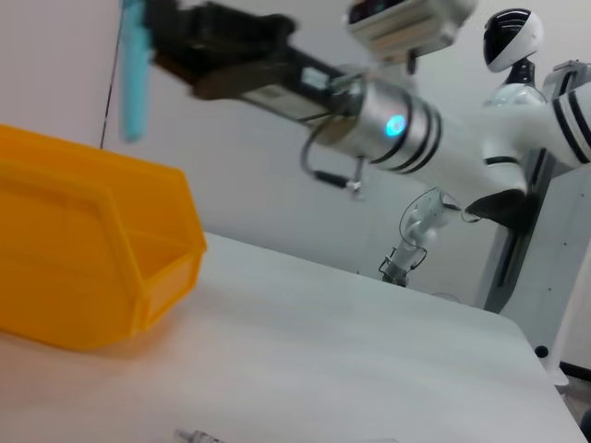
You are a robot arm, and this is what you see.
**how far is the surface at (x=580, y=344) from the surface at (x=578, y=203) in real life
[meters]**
A straight line from the surface at (x=578, y=203) to the surface at (x=580, y=344) would be 1.05m long.

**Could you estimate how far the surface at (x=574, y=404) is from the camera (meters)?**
From where the picture was taken, the surface at (x=574, y=404) is about 2.31m away.

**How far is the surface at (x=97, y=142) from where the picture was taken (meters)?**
Relative to the camera, the surface at (x=97, y=142) sits at a depth of 0.80m.

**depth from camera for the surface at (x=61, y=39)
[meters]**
The distance between the lens and the surface at (x=61, y=39) is 0.66m.

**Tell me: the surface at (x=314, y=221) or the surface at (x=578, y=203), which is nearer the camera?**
Looking at the surface at (x=314, y=221) and the surface at (x=578, y=203), the camera sits closer to the surface at (x=314, y=221).

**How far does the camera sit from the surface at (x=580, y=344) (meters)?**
The depth of the surface at (x=580, y=344) is 2.56m.

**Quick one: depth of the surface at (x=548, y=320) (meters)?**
The distance from the camera to the surface at (x=548, y=320) is 1.87m.

